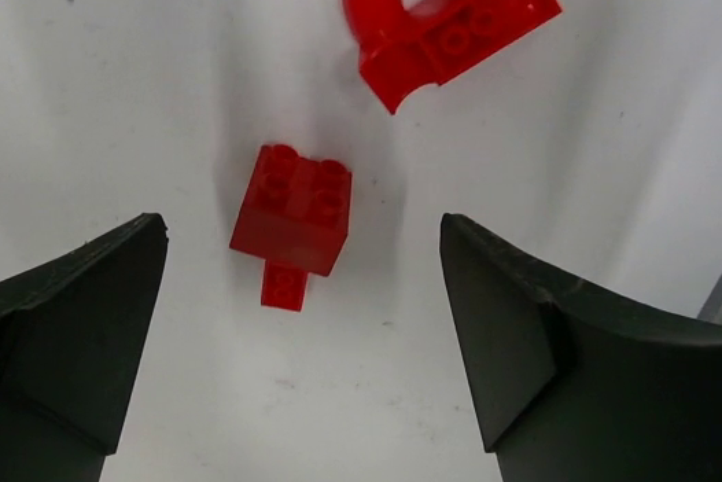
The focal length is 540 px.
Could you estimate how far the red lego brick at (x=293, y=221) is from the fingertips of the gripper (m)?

0.002m

